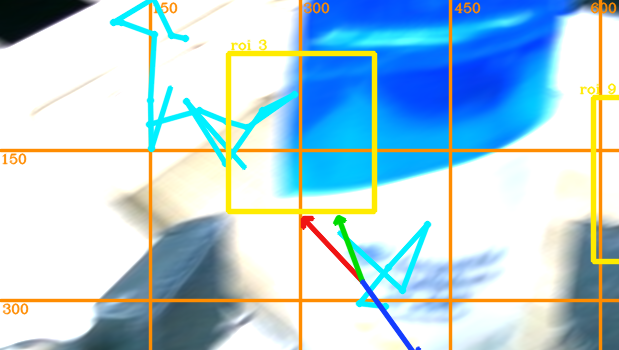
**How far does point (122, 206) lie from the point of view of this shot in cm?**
around 20.1 cm

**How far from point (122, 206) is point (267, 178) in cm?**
around 11.9 cm

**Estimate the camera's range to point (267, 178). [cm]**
around 31.1 cm

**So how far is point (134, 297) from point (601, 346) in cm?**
around 7.6 cm

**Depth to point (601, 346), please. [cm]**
around 8.1 cm

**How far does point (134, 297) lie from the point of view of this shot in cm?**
around 7.0 cm

